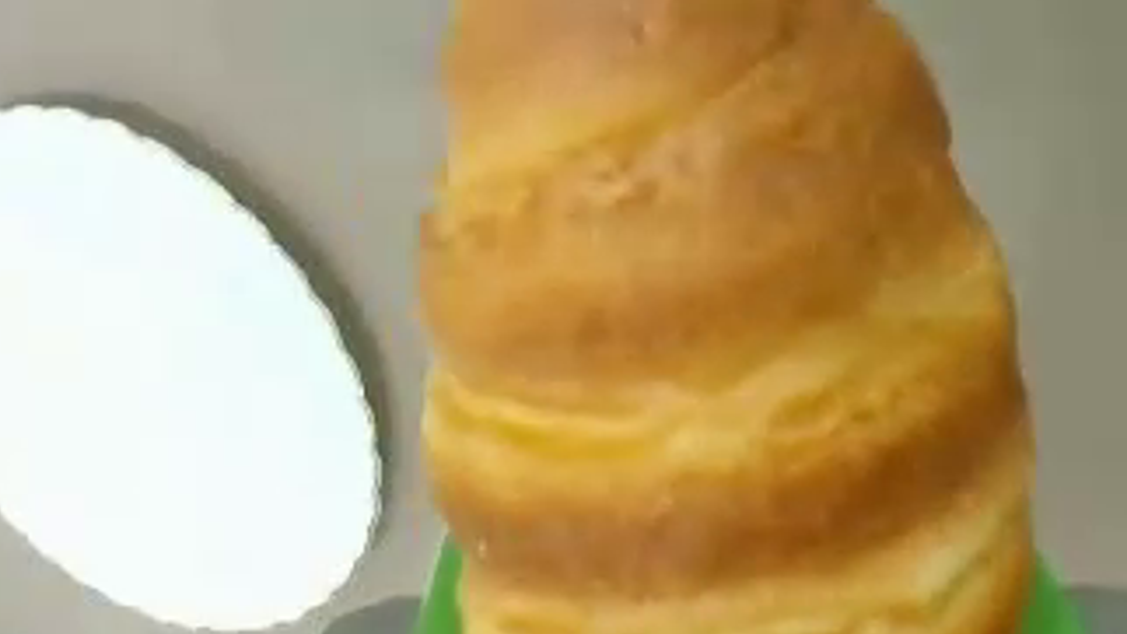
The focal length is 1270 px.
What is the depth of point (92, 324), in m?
0.432
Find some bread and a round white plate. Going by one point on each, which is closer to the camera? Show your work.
Bread: at (726, 422), depth ≈ 9.3 cm
Round white plate: at (127, 362), depth ≈ 43.7 cm
Comparison: 9.3 < 43.7
Answer: bread
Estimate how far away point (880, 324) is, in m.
0.096
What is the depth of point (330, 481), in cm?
42.7
